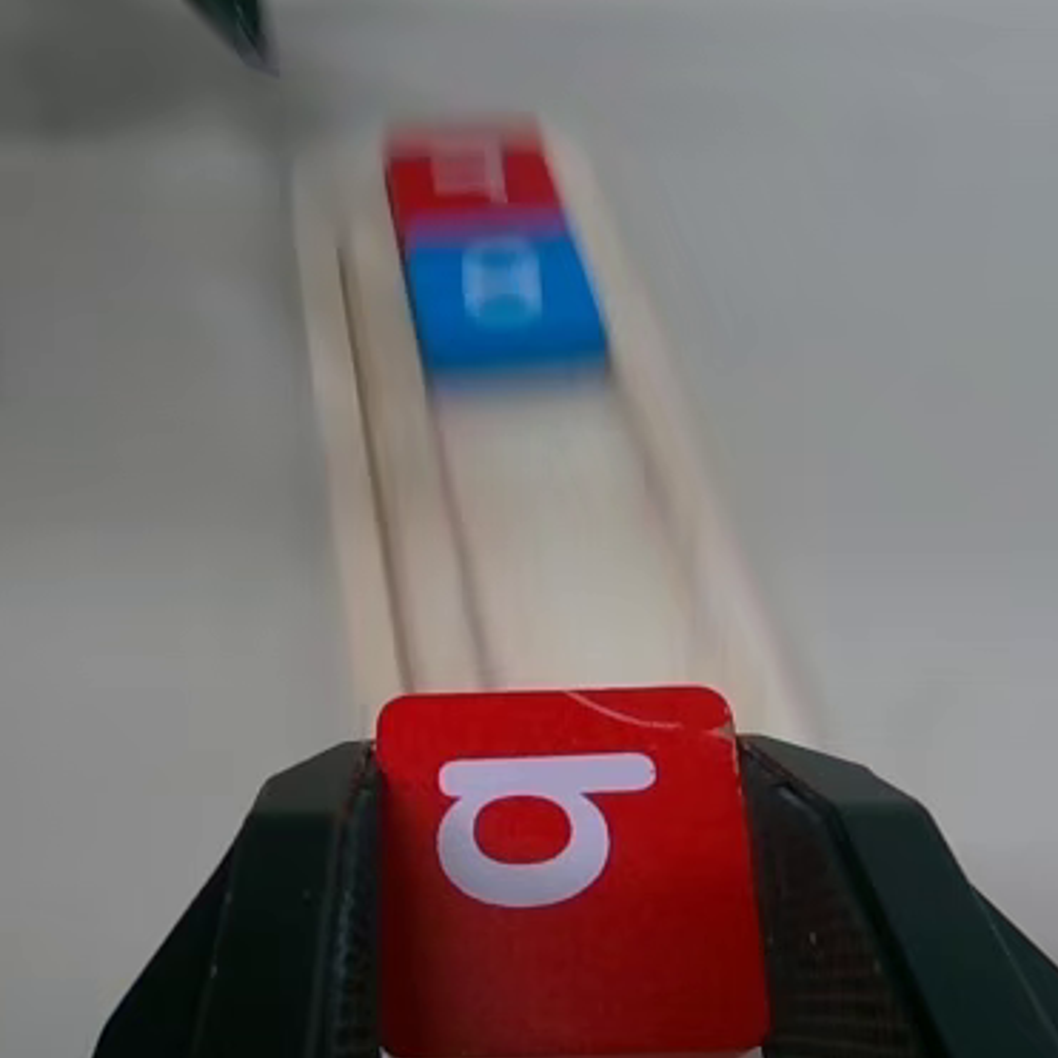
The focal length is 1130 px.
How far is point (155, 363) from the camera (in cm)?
20.4
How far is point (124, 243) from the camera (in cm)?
22.2
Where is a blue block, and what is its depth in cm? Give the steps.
Position in the image: (503, 300)
Endpoints: (411, 307), (593, 294)
Span in the image = √((593 - 411)² + (307 - 294)²) = 182 px
Actual span ≈ 3.3 cm
Depth = focal length × actual span / span in the image = 1130 × 3.3 / 182 = 20.5 cm
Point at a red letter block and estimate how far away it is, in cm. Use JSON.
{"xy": [566, 888], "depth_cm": 9.0}
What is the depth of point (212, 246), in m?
0.22
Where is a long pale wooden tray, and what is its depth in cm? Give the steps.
Position in the image: (534, 537)
Endpoints: (328, 472), (687, 425)
Span in the image = √((687 - 328)² + (472 - 425)²) = 362 px
Actual span ≈ 6.2 cm
Depth = focal length × actual span / span in the image = 1130 × 6.2 / 362 = 19.4 cm
